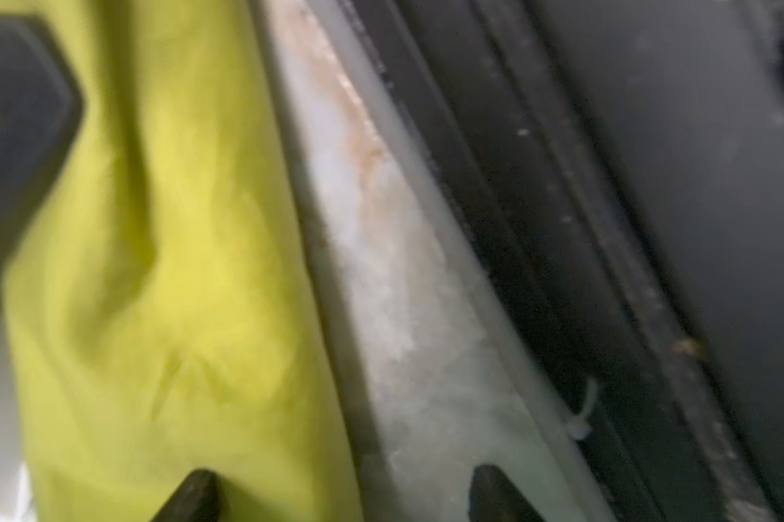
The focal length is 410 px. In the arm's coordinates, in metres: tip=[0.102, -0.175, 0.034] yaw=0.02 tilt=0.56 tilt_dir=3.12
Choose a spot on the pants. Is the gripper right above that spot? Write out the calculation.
Pants: at (170, 255)
Spot straight below the gripper: (344, 478)
Gap right in the picture ≈ -0.030 m
Gap up in the picture ≈ 0.052 m
Picture right, in the arm's axes = (cos(yaw), sin(yaw)) = (cos(0.02), sin(0.02)) = (1.000, 0.020)
Picture up, in the arm's axes = (-sin(yaw), cos(yaw)) = (-0.020, 1.000)
Move = gap right · picture right + gap up · picture up = -0.030 · (1.000, 0.020) + 0.052 · (-0.020, 1.000) = (-0.031, 0.051) m
New position = tip + move = (0.102, -0.175) + (-0.031, 0.051) = (0.071, -0.124) m
Length of the move = √((-0.031)² + 0.051²) = 0.060 m
Lined up (within 0.02 m)? 0.060 ≥ 0.02, so no
